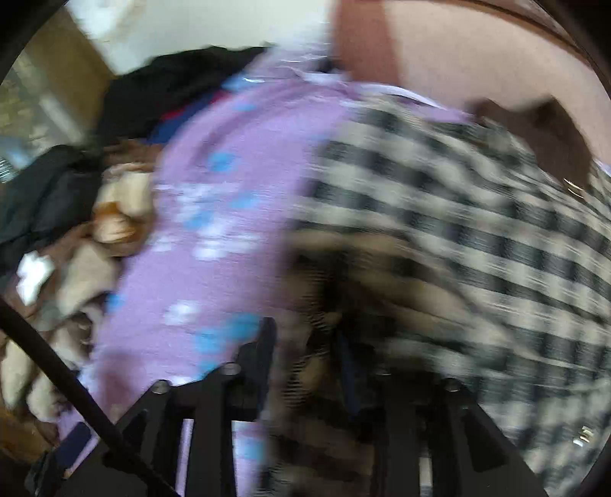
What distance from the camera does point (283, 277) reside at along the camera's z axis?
0.157 meters

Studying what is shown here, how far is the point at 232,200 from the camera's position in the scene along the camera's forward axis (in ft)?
0.705

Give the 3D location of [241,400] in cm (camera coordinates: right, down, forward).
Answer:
(-2.0, 4.7, 6.9)

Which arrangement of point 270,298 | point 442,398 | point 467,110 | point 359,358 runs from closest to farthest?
point 442,398 < point 359,358 < point 270,298 < point 467,110

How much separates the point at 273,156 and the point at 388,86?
20.1cm

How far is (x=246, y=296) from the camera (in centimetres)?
16.0

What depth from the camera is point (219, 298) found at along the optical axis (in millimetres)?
166

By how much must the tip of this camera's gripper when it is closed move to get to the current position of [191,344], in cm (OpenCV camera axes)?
(-8.4, 2.4, 2.6)

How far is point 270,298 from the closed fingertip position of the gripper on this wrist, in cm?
3.4

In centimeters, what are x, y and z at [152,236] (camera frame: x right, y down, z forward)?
(-17.7, -3.1, 23.7)

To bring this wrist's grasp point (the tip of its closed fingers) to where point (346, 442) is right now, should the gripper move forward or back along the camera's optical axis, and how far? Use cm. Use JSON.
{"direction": "back", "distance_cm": 3.2}

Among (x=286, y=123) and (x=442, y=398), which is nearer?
(x=442, y=398)

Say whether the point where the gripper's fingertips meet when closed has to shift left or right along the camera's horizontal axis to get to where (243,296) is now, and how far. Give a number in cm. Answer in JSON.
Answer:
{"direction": "left", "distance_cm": 4.2}

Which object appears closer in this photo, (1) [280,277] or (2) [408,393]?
(2) [408,393]

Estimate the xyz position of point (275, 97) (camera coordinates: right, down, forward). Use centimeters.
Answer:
(-3.4, -22.2, 25.8)

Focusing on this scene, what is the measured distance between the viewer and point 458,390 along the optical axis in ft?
0.207

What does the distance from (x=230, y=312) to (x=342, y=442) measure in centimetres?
11.2

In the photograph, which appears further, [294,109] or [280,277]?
[294,109]

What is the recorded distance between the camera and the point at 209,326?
0.158 meters

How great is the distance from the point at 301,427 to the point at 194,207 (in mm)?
228

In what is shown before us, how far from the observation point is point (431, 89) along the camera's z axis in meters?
0.214

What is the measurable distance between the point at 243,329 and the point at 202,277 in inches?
2.48

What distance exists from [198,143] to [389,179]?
0.248 metres

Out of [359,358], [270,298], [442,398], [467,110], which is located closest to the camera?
[442,398]

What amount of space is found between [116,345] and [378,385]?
0.254m

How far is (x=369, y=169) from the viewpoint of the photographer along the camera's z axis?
138 mm

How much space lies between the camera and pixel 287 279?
0.509ft
